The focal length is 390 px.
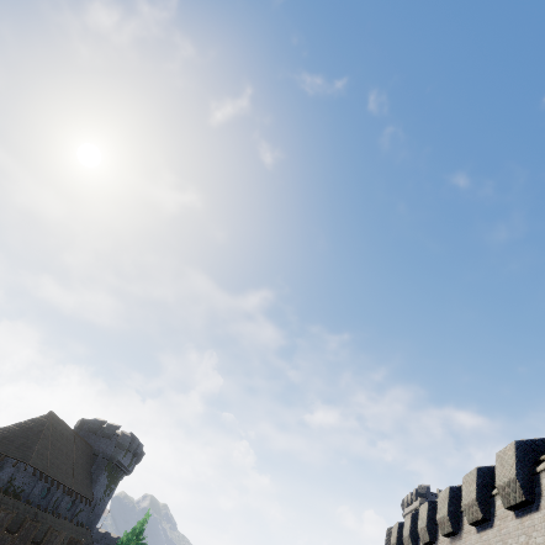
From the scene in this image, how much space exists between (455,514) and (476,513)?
8.84 ft

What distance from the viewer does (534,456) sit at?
1192cm

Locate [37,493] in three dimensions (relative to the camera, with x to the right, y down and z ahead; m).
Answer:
(-22.51, 21.48, 35.13)

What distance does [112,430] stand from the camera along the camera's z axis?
49013 millimetres

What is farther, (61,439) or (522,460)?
(61,439)

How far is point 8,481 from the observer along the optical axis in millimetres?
32335

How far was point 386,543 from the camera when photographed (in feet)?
80.3

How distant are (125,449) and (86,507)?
753 cm

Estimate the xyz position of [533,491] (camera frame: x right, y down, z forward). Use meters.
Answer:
(7.77, 6.64, 11.22)

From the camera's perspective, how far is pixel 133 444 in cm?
5013

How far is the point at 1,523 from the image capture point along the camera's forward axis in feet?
79.2

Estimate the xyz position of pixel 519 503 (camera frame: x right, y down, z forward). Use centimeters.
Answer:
(750, 714, 1138)

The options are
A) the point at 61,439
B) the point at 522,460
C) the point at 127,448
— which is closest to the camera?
the point at 522,460

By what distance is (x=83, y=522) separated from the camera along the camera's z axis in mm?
43881

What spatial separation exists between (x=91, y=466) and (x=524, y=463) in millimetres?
49807

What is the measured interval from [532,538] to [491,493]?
10.1 ft

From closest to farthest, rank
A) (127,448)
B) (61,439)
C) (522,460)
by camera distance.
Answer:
(522,460) < (61,439) < (127,448)

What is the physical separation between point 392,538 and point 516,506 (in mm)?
15206

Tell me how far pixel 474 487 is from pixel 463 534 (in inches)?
107

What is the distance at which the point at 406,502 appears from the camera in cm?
6314

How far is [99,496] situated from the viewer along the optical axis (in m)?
46.3
